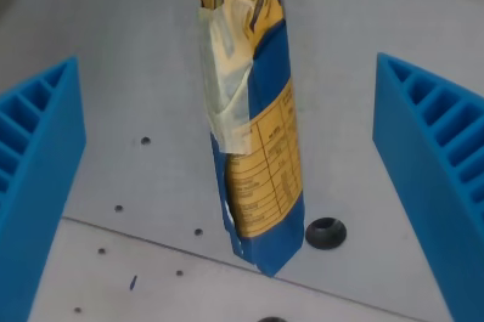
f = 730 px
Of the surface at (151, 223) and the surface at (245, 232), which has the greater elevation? surface at (245, 232)
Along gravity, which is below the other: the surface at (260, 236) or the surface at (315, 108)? surface at (315, 108)
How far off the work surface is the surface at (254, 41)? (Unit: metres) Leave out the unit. 0.022
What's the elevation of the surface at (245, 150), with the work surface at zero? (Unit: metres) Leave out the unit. 0.035
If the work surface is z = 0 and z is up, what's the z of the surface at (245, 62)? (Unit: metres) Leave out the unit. 0.032
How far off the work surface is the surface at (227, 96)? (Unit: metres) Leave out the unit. 0.036
